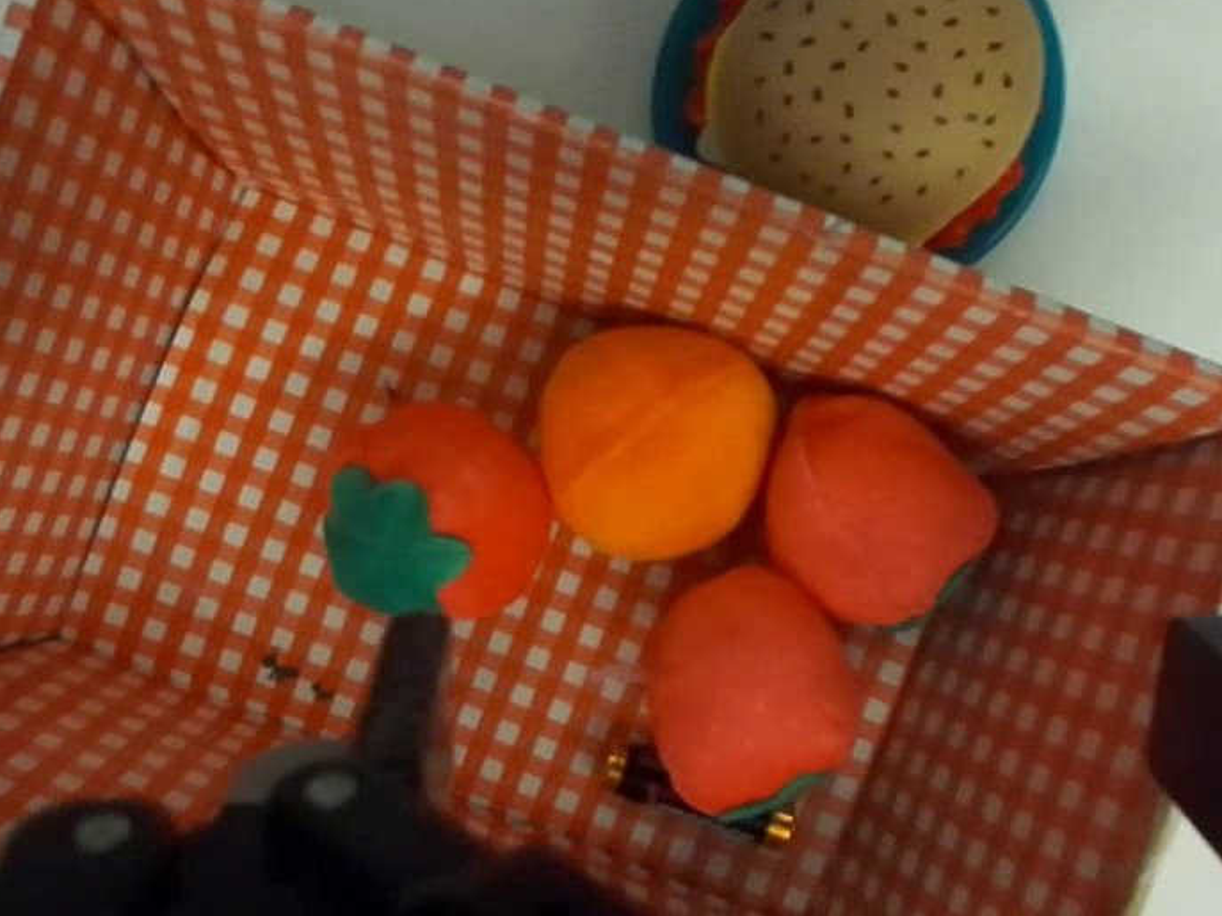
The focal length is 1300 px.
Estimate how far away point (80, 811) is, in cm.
10.9
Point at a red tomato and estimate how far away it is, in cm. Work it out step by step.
Location: (488, 498)
Endpoints: (328, 508), (550, 513)
Size in pixels = sqrt((550 - 328)**2 + (513 - 508)**2) = 222 px
Real size ~ 5.1 cm
Distance = focal length * real size / size in pixels = 1300 * 5.1 / 222 = 29.9 cm
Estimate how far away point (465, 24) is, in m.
0.344
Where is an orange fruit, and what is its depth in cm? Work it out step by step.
Location: (655, 440)
Endpoints: (634, 561), (671, 326)
Size in pixels = sqrt((671 - 634)**2 + (561 - 326)**2) = 238 px
Real size ~ 5.7 cm
Distance = focal length * real size / size in pixels = 1300 * 5.7 / 238 = 31.1 cm
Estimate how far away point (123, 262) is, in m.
0.310
